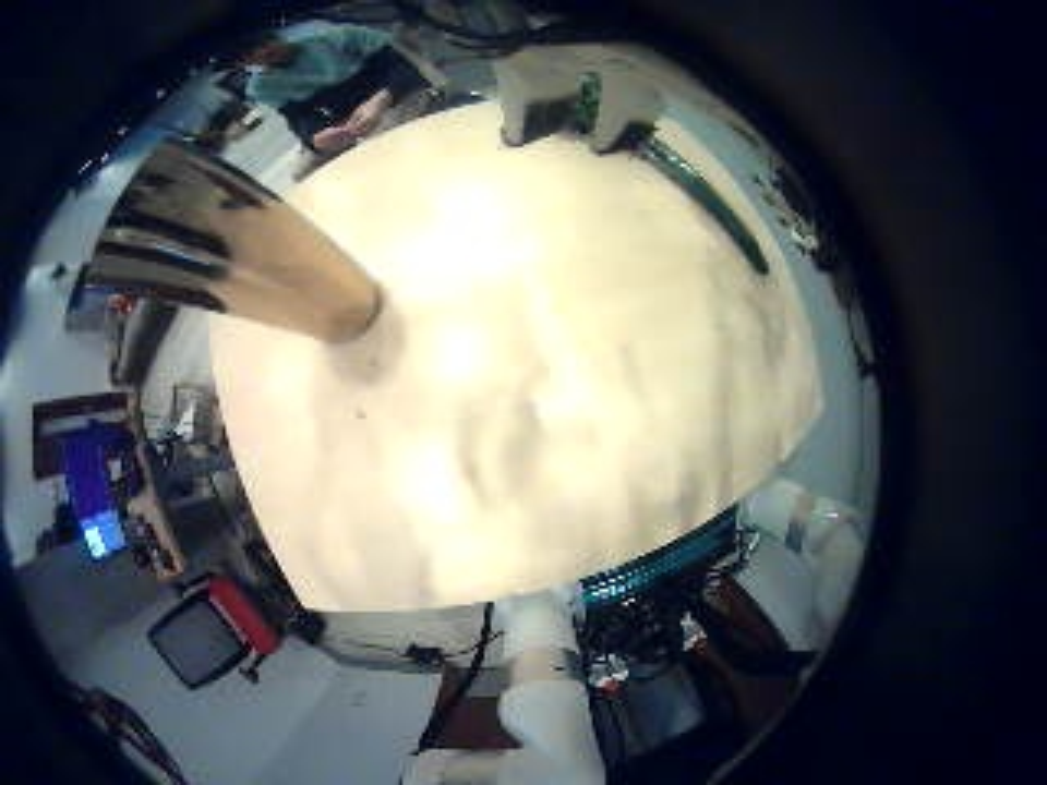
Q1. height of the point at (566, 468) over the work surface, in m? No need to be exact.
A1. about 0.00m

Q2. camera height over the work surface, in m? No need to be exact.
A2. about 0.27m

